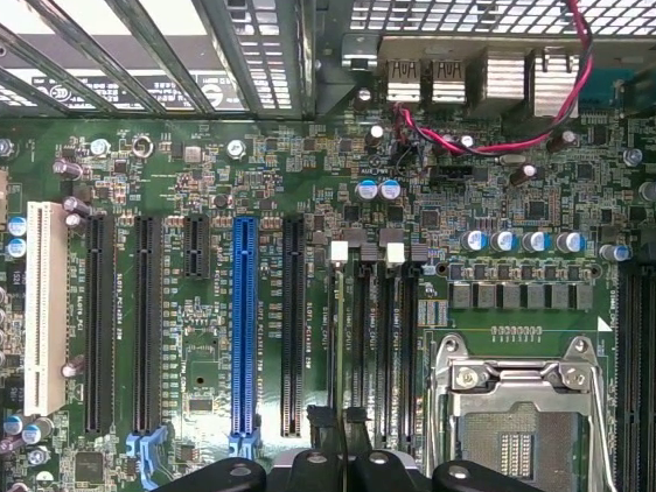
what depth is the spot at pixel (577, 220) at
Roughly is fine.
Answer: roughly 0.20m
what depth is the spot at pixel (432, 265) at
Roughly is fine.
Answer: roughly 0.20m
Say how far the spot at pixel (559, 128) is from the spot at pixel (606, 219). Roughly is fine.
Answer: roughly 0.05m
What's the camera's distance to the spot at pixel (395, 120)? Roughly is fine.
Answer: roughly 0.20m
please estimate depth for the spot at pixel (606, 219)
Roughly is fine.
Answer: roughly 0.20m
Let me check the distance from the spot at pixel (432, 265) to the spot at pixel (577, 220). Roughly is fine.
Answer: roughly 0.07m
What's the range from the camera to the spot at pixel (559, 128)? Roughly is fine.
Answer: roughly 0.19m
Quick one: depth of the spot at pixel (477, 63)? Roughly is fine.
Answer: roughly 0.18m
